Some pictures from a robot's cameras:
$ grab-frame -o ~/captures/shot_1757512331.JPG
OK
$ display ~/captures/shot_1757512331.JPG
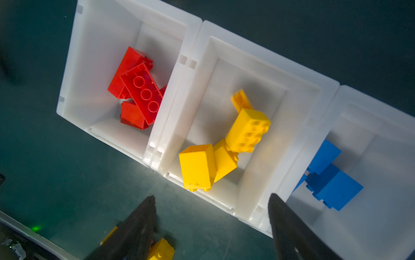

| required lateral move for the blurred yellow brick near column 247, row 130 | right |
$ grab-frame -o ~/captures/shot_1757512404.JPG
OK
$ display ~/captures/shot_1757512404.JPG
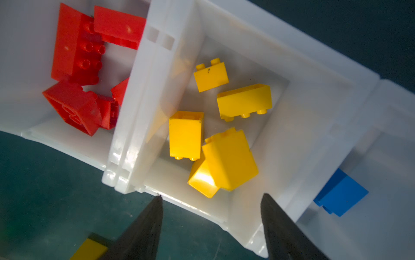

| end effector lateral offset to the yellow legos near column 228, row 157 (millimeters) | 18 to the right |
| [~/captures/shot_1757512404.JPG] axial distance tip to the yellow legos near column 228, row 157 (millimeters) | 31 |
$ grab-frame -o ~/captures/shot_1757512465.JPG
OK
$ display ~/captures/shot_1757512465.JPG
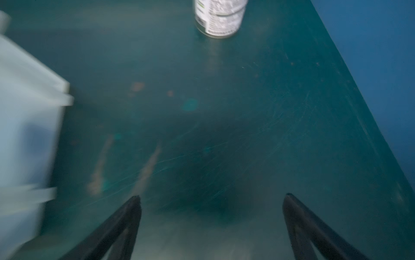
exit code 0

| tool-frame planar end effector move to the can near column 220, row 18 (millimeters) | 19 to the right; 114 up |
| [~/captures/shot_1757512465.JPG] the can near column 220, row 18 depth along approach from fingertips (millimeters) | 163 |
